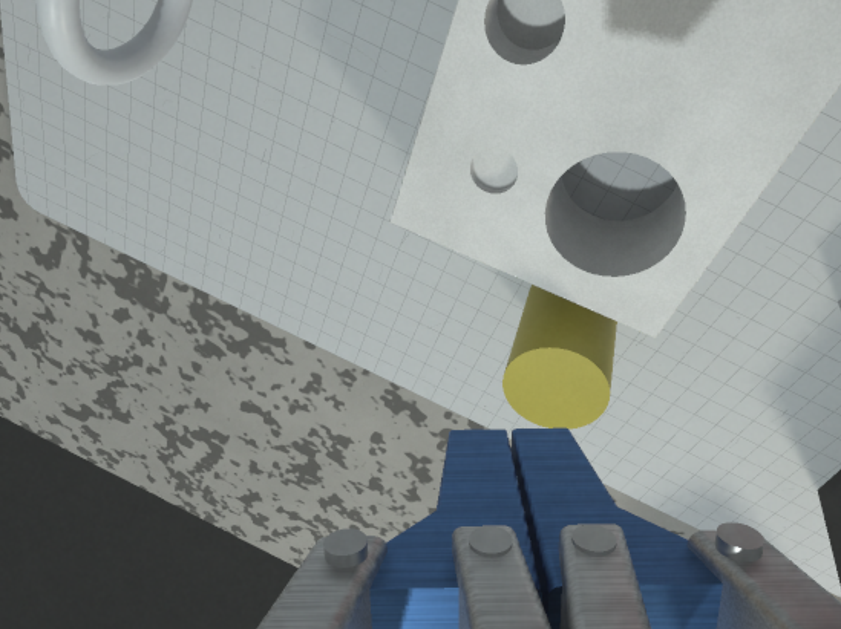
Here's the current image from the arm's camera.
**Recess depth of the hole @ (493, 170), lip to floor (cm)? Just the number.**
0.3

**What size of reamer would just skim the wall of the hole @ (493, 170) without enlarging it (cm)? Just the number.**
1.5

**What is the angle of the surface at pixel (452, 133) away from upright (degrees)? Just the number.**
90

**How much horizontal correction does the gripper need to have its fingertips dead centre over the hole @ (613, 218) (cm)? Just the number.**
1.6

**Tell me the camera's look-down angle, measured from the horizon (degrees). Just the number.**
51

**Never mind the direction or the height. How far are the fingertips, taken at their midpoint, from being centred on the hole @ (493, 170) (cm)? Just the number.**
2.7

